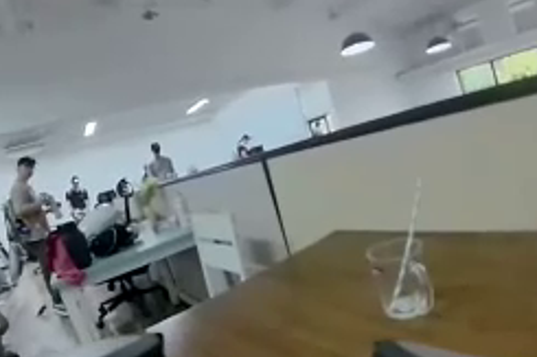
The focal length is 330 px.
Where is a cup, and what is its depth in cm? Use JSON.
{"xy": [406, 294], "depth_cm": 42.1}
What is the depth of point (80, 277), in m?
1.269
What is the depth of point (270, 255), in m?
1.333
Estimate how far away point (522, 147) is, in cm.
52.5
